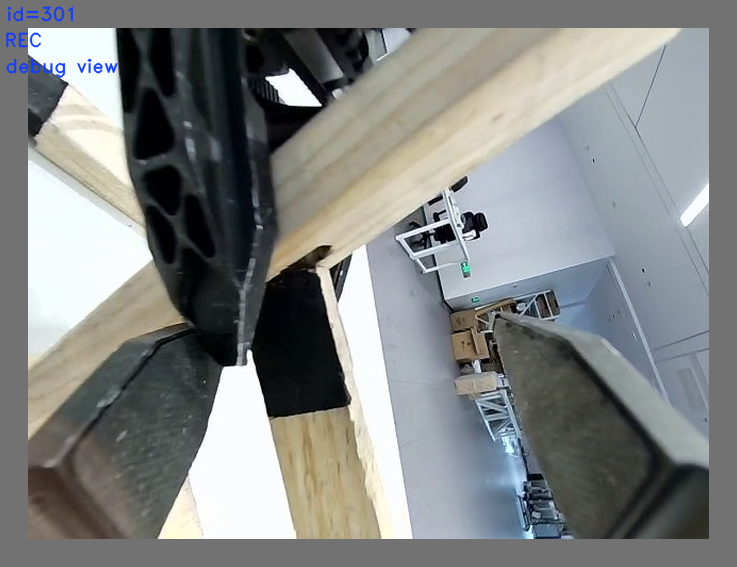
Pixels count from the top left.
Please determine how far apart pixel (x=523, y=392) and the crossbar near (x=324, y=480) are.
Approx. 6.1 centimetres
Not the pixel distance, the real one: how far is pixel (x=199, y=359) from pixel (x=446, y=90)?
Approx. 7.9 centimetres
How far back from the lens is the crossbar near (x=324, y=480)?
Approx. 9.5 centimetres
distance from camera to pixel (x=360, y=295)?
Approx. 49.2 centimetres
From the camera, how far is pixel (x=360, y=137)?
Approx. 6.2 centimetres
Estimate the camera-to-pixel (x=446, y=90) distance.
Approx. 5.6 centimetres
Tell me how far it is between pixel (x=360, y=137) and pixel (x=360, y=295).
Approx. 43.0 centimetres
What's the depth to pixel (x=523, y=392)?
Approx. 8.3 centimetres
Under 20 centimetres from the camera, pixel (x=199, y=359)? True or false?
True
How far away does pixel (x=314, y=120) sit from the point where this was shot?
Approx. 6.5 centimetres
